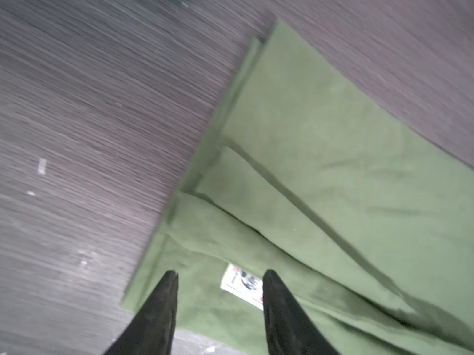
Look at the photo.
Prompt: Lateral offset, tool tip to the white label @ (x=241, y=284)?
Response: It's 2.2 cm right.

Prompt: Quick check: fingertips to the white label @ (x=241, y=284), along the approach axis, how far?
Response: 4.0 cm.

